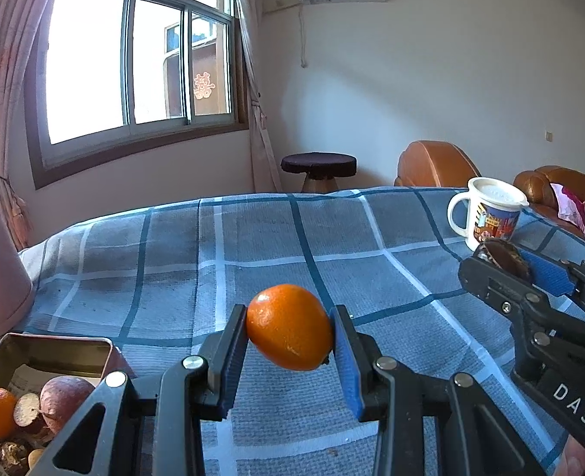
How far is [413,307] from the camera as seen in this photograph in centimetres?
23.6

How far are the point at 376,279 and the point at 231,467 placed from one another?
235 millimetres

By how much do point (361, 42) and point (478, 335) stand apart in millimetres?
2560

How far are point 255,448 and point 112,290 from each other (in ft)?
0.818

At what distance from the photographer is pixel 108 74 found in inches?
37.02

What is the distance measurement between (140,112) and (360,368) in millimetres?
1661

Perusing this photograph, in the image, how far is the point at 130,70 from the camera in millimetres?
1022

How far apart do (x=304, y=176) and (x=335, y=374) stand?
2.267 m

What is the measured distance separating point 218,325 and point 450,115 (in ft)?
8.470

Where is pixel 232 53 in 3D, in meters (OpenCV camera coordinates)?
(-0.512, -1.606, 1.862)

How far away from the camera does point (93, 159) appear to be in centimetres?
90.7

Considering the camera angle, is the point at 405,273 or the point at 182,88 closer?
the point at 405,273

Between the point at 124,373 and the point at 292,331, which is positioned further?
the point at 292,331

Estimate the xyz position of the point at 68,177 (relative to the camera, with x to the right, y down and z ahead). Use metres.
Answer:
(-0.937, -0.261, 0.801)

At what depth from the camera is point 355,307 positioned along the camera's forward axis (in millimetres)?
248

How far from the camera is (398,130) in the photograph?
7.093 feet

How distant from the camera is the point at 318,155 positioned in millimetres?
2245

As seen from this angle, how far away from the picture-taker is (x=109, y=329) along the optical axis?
0.211m

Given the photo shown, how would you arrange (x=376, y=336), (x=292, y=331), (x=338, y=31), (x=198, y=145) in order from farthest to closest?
(x=338, y=31) → (x=198, y=145) → (x=376, y=336) → (x=292, y=331)

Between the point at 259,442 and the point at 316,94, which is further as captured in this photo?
the point at 316,94

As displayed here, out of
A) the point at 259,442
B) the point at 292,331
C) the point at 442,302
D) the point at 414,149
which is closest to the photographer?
the point at 292,331

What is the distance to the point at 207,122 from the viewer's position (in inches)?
70.93

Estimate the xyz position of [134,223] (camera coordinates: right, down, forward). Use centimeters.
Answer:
(-22.1, -2.1, 32.6)
